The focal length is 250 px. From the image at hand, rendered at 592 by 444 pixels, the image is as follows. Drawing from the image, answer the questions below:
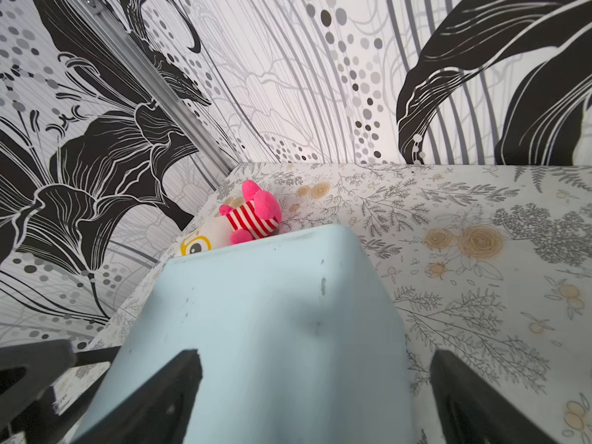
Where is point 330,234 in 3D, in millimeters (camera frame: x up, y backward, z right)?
(-7, -145, 21)

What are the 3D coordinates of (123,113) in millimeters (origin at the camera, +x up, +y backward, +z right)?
(224, -584, -378)

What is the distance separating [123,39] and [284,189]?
0.443 meters

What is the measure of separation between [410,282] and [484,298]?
68 mm

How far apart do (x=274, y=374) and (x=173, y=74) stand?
2.080ft

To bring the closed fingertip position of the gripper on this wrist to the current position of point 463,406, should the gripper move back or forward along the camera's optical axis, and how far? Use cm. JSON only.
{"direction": "back", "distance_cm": 2.3}

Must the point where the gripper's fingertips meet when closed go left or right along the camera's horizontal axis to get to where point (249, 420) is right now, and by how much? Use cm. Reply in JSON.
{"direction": "left", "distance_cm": 2.8}

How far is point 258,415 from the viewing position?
0.106m

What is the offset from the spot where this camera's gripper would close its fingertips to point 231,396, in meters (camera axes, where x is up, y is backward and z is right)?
(-0.024, -0.022, -0.037)

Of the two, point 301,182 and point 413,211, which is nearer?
point 413,211

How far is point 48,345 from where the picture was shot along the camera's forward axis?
146mm

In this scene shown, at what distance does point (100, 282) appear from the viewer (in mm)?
598

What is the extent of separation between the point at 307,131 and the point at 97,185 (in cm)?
46.5

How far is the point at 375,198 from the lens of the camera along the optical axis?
1.208 feet

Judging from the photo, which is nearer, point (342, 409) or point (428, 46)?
point (342, 409)

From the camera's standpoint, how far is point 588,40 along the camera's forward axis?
0.628 ft

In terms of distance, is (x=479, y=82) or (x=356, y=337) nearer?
(x=356, y=337)

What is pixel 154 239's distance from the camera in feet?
2.166

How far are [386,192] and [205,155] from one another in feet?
1.787

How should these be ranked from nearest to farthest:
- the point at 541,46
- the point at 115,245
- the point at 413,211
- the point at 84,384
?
the point at 541,46 < the point at 413,211 < the point at 84,384 < the point at 115,245

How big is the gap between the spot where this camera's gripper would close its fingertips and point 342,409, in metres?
0.023

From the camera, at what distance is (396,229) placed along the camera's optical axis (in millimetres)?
318

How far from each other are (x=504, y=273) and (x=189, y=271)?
0.283 meters

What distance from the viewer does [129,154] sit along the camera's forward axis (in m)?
0.601

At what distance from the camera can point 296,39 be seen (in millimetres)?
344

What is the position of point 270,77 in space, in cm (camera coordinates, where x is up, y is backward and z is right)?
(22.6, -42.0, -4.0)

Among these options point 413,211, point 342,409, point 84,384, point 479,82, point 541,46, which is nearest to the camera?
point 342,409
